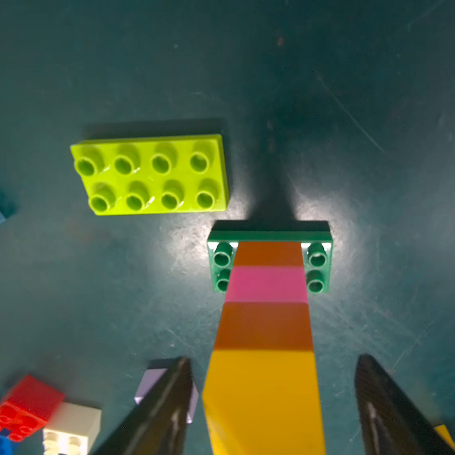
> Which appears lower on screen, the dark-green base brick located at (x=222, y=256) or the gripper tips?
the gripper tips
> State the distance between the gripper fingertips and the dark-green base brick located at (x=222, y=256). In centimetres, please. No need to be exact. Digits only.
6
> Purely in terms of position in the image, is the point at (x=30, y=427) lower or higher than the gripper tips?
lower
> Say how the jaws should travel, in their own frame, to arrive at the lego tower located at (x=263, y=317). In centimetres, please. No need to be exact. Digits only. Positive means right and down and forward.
(0, -2, 0)
